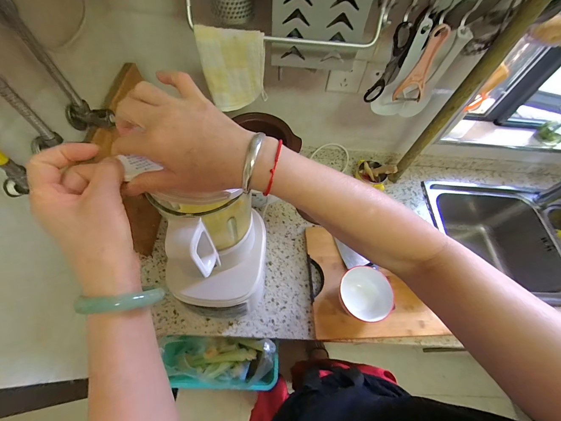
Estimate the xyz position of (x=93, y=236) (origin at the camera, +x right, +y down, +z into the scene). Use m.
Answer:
(-0.144, 0.020, 0.191)

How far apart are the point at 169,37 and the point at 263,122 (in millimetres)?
290

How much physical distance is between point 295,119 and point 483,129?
0.636 metres

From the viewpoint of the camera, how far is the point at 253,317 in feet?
1.996

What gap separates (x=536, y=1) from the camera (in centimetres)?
41.8

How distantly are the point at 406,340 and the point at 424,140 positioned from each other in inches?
20.67

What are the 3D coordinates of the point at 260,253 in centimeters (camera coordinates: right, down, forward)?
(-4.3, 8.9, 52.2)

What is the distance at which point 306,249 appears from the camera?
0.704m

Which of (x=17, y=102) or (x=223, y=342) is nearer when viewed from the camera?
(x=17, y=102)

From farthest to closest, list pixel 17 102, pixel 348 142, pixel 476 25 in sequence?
pixel 348 142 → pixel 476 25 → pixel 17 102

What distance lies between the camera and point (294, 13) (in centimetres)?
43.0

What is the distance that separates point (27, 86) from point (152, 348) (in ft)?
1.418

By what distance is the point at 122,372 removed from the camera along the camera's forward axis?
206mm

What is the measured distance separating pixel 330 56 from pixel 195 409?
1.489 m

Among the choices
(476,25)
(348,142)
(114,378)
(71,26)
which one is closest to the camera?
(114,378)

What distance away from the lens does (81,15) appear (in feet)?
1.495

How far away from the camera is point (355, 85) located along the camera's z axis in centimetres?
65.8

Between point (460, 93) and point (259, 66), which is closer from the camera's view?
point (259, 66)

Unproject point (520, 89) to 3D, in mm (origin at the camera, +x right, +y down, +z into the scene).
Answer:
(741, -373, 762)

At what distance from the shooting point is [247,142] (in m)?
0.215

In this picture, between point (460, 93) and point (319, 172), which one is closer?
point (319, 172)

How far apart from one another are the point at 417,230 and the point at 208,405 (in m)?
1.356

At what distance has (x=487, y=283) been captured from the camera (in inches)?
8.61
